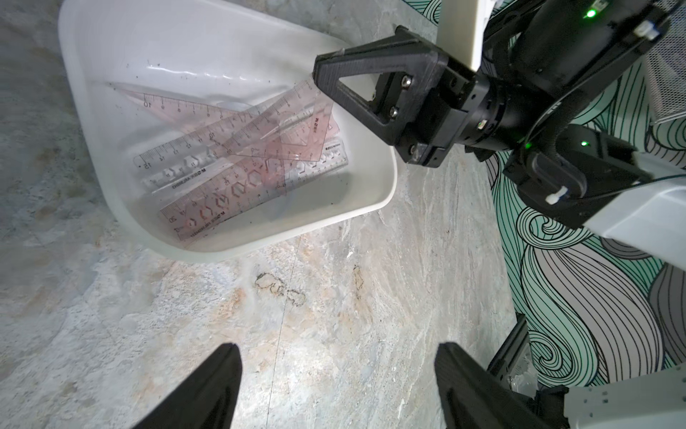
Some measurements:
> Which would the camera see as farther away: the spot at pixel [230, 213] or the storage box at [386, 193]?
It would be the storage box at [386, 193].
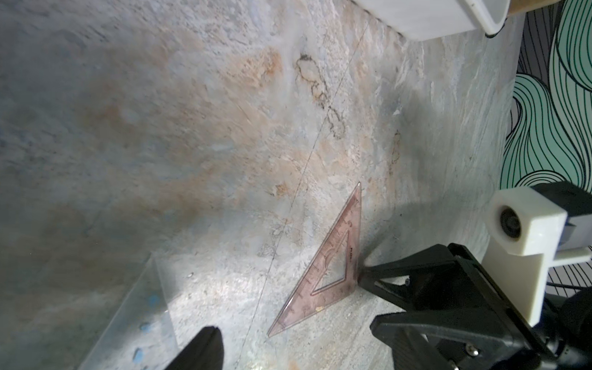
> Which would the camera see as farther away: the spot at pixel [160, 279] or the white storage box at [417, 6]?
It would be the white storage box at [417, 6].
